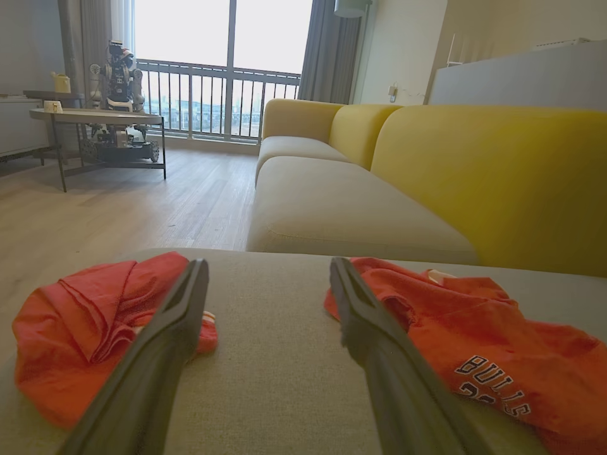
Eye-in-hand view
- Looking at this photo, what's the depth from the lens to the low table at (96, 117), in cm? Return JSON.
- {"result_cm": 165.0}
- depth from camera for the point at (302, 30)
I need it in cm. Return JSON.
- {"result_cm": 329.2}
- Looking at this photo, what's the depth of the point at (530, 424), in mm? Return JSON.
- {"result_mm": 284}
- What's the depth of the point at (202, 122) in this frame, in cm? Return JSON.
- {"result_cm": 351.4}
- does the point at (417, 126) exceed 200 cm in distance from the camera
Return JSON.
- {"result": false}
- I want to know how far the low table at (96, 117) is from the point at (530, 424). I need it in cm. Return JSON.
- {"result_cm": 211.8}
